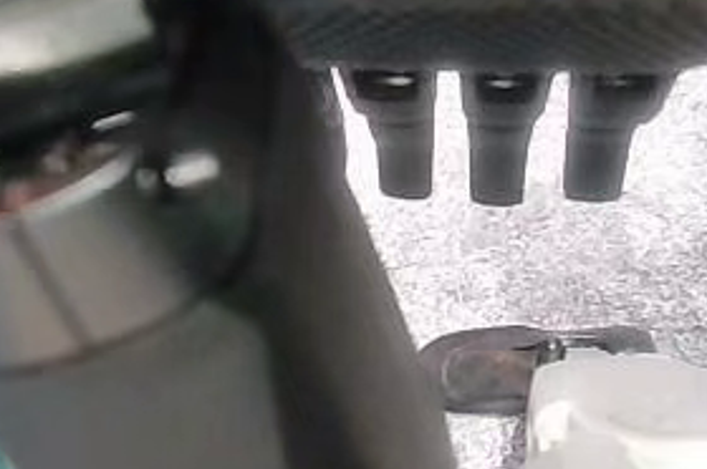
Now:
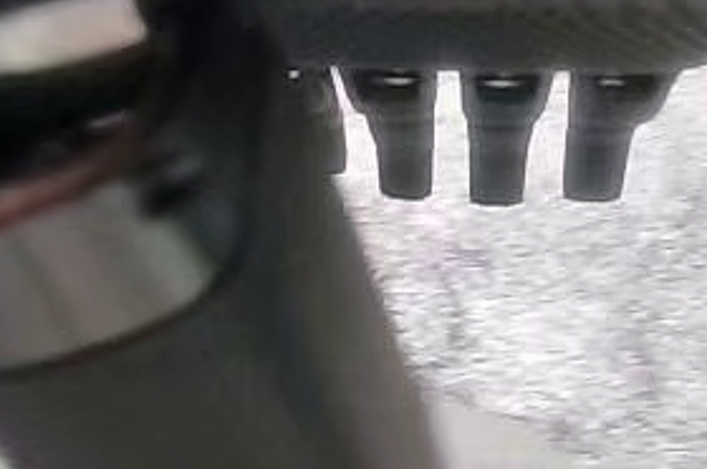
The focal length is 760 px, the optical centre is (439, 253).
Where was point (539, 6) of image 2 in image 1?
on the gripper
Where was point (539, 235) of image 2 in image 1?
out of view
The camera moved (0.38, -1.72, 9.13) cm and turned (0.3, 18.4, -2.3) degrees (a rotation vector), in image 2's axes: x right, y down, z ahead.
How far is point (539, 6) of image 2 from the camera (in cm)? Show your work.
Same point in image 1: it moves with the camera, so can't triangulate
Estimated depth ~ 6.9 cm
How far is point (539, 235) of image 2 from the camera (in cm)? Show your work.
Same point in image 1: out of view, so can't triangulate
Estimated depth ~ 56.6 cm
